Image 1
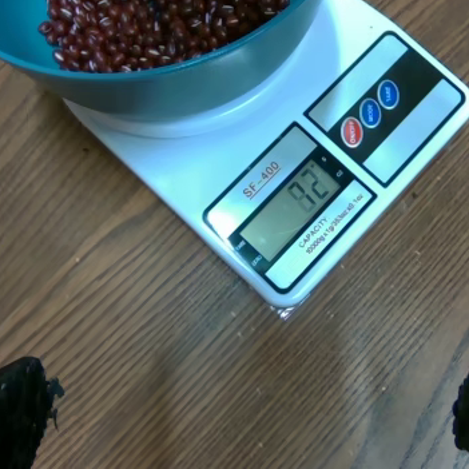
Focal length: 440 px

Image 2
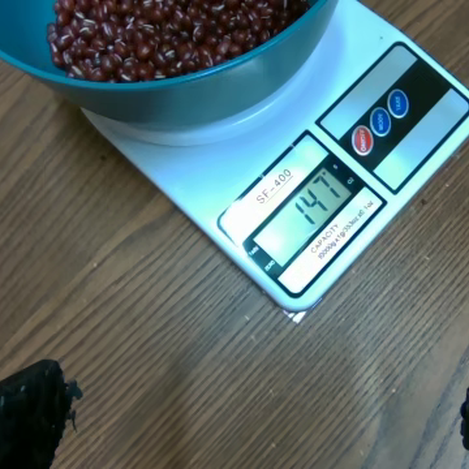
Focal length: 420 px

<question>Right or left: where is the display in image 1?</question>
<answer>Right.</answer>
